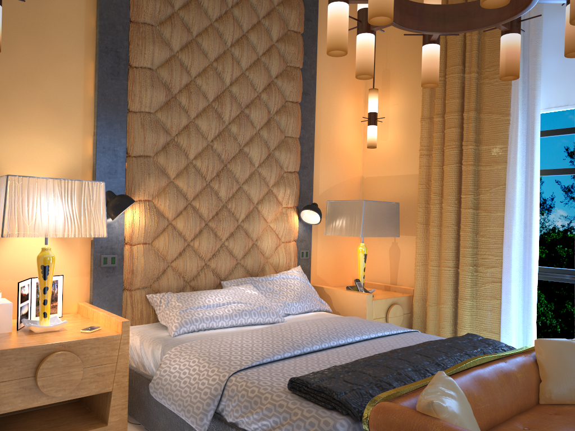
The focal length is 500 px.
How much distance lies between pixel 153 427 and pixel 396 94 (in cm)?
343

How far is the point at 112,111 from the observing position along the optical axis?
10.5 feet

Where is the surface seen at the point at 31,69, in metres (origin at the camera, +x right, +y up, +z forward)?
(-1.51, 0.92, 2.92)

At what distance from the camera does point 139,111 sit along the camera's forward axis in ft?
10.8

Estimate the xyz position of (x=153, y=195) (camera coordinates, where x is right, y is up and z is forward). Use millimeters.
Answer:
(-910, 209, 3367)

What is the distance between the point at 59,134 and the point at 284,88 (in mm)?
1819

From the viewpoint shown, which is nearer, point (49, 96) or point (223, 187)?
point (49, 96)

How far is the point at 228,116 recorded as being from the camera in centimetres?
373

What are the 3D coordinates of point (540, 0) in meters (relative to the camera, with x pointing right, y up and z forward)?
(1.01, 0.90, 2.00)

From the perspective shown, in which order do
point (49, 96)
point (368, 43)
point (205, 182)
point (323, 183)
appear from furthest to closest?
point (323, 183), point (205, 182), point (49, 96), point (368, 43)

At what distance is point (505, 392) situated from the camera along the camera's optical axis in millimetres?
2243

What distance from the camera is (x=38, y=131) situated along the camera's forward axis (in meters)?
2.96

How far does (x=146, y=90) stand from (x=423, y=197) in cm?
231

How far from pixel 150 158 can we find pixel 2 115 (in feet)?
2.89

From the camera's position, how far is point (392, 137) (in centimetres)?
459

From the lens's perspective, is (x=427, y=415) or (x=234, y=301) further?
(x=234, y=301)

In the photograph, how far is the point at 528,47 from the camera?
3.59m

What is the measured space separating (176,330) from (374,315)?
5.54 ft

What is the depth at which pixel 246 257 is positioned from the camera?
12.7 ft

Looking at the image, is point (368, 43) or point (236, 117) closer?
point (368, 43)

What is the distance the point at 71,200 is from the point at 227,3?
2.04 meters

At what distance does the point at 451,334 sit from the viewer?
3901 millimetres

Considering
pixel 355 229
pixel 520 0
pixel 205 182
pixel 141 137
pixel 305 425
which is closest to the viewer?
pixel 305 425
